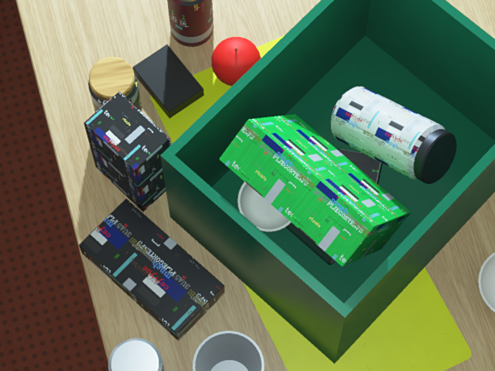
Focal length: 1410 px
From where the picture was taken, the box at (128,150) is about 5.9 feet away.
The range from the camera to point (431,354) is 6.1 feet.
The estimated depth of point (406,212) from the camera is 5.8 feet.
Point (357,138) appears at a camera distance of 5.8 feet.
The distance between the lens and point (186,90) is 6.4 feet.
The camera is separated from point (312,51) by 6.1 feet.
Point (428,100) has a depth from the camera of 6.5 feet.
